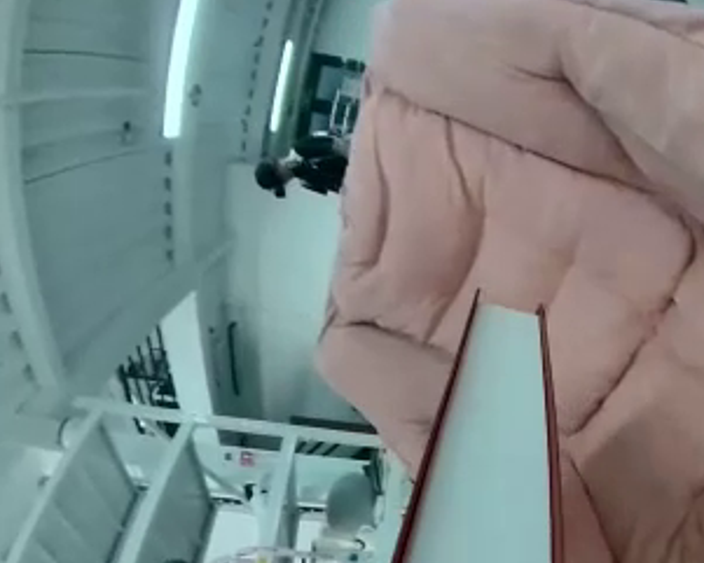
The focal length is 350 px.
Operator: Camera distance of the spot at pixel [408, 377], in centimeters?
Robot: 57 cm
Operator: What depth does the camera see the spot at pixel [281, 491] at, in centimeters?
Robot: 111 cm
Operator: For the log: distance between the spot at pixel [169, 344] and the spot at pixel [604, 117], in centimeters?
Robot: 493 cm
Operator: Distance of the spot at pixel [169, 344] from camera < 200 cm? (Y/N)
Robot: N
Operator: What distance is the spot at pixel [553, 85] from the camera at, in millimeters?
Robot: 325 mm
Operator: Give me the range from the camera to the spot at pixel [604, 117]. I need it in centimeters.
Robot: 29 cm
